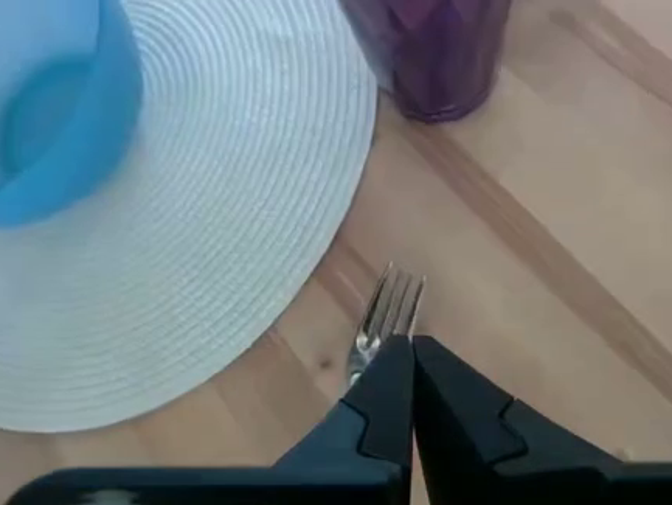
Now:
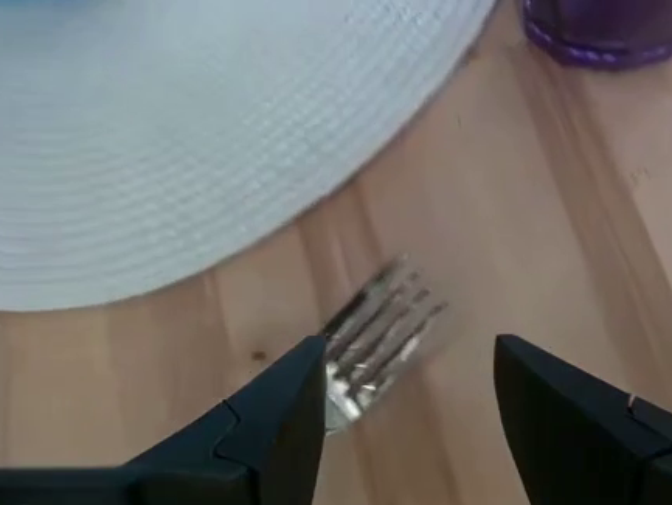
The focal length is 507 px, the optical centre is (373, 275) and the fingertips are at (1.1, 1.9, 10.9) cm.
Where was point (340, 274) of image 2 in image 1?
[355, 293]
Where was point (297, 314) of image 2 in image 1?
[339, 329]
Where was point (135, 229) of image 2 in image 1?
[210, 323]
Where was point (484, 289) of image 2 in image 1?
[445, 262]
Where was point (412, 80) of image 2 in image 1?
[348, 164]
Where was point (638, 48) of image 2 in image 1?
[467, 103]
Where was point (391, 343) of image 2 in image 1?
[408, 305]
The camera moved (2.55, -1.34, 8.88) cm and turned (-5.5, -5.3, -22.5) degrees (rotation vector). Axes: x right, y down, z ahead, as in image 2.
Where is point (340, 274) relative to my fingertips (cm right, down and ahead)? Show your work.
Match in image 1: (355, 293)
Lens distortion: small
With the camera's turn undone = (355, 293) rotated by (5.5, 5.3, 22.5) degrees = (405, 246)
Disparity in x = 405 - 340 = 65 px
Pixels from centre = 405 - 373 = 32 px
Depth = (focal length * move right - pixels from centre * move ahead) / disparity = (507 * 2.55 - 32 * 8.88) / 65 = (1292.85 - 284.16) / 65 = 1008.69 / 65 = 15.5 cm
Right of the camera = (x - centre x) * depth / focal length = (340 - 373) * 15.5 / 507 = -1.0 cm
Down from the camera = (y - centre y) * depth / focal length = (274 - 275) * 15.5 / 507 = 0.0 cm
Offset = (right, down, depth) - fingertips = (-1.0, 0.0, 15.5) - (1.1, 1.9, 10.9) = (-2.1, -1.9, 4.6) cm
Between the fingers? no
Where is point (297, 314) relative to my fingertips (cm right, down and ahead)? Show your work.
Match in image 1: (339, 329)
Lens distortion: small
With the camera's turn undone = (339, 329) rotated by (5.5, 5.3, 22.5) degrees = (376, 273)
Disparity in x = 376 - 297 = 79 px
Pixels from centre = 376 - 373 = 3 px
Depth = (focal length * move right - pixels from centre * move ahead) / disparity = (507 * 2.55 - 3 * 8.88) / 79 = (1292.85 - 26.64) / 79 = 1266.21 / 79 = 16.0 cm
Right of the camera = (x - centre x) * depth / focal length = (297 - 373) * 16.0 / 507 = -2.4 cm
Down from the camera = (y - centre y) * depth / focal length = (314 - 275) * 16.0 / 507 = 1.2 cm
Offset = (right, down, depth) - fingertips = (-2.4, 1.2, 16.0) - (1.1, 1.9, 10.9) = (-3.5, -0.7, 5.1) cm
Between the fingers? no
